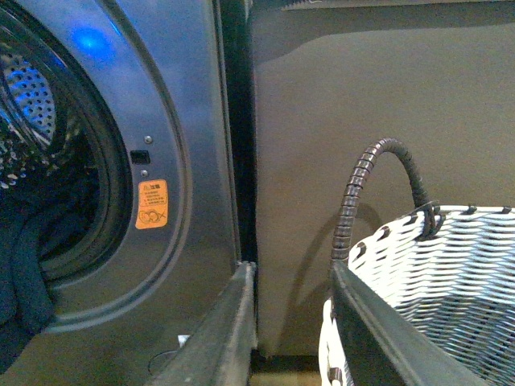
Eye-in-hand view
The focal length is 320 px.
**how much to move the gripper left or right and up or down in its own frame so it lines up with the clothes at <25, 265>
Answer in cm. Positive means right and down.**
-30.2, 20.6

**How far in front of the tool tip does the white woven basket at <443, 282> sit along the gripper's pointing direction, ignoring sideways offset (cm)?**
18.2

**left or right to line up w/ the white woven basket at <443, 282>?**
right

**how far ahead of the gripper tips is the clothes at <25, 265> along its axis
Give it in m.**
0.226

